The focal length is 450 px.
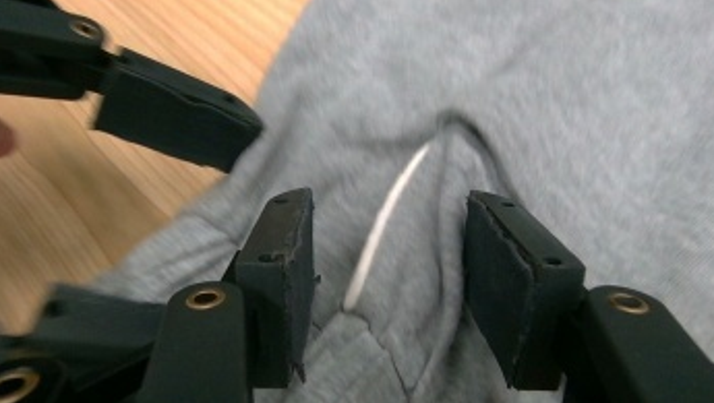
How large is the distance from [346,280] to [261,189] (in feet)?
0.117

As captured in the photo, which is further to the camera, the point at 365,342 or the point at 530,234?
the point at 365,342

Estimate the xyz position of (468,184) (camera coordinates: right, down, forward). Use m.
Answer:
(0.031, -0.004, 0.125)

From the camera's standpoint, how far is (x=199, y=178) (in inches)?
6.29

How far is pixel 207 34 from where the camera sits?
0.191 metres

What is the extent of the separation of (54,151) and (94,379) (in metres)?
0.138

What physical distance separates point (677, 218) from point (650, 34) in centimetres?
8.0

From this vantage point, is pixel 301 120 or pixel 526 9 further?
pixel 526 9

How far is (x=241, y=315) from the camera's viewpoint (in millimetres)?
64

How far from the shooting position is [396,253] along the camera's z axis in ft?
0.381

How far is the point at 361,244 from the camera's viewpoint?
0.125 m

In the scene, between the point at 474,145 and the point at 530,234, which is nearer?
the point at 530,234

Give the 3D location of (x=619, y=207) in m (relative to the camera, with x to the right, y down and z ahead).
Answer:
(0.072, 0.002, 0.124)

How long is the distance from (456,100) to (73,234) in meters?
0.135

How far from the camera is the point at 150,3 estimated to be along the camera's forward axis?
201 mm

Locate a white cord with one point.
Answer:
(379, 222)

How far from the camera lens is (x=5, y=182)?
162 millimetres

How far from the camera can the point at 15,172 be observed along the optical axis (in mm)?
164
